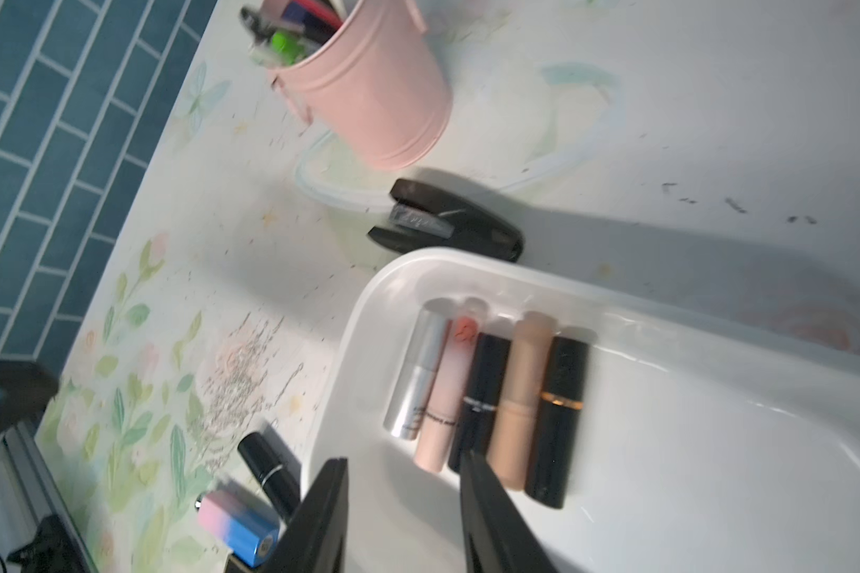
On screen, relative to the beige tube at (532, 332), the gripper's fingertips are lower.
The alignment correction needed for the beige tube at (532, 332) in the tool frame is 0.08 m to the right and 0.03 m down.
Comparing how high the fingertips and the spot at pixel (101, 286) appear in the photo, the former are lower.
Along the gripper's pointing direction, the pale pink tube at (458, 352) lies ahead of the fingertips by 0.11 m.
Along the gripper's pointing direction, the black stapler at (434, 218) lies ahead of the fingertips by 0.17 m.
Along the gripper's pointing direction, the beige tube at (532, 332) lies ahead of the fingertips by 0.10 m.
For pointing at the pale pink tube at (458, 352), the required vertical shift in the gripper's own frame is down.
